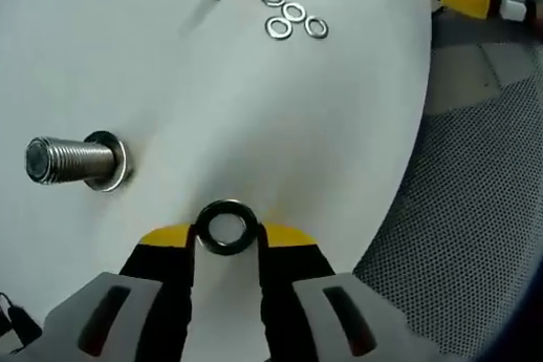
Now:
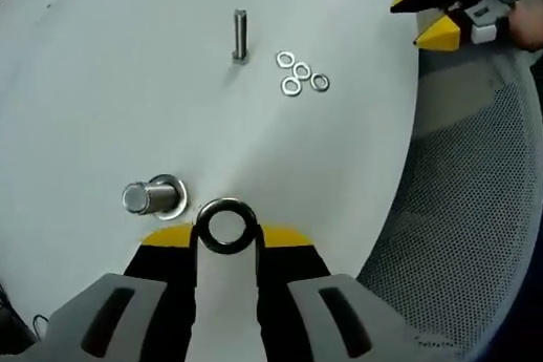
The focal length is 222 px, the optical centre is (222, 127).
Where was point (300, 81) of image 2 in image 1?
[291, 23]
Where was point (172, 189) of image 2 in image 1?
[110, 152]
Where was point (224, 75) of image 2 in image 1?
[194, 9]
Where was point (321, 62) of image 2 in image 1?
[318, 9]
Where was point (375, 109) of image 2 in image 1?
[384, 71]
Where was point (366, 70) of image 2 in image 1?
[373, 25]
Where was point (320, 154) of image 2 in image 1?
[313, 117]
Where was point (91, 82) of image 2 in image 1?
[46, 27]
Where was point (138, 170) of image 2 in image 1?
[80, 126]
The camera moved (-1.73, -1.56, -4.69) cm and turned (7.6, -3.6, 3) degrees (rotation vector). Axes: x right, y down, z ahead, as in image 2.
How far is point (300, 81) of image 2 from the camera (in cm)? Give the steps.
Match in image 1: (291, 23)
Lens distortion: too large to triangulate
Depth by eye ≈ 19.5 cm
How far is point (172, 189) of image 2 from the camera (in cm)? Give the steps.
Match in image 1: (110, 152)
Lens distortion: too large to triangulate
Depth by eye ≈ 16.1 cm
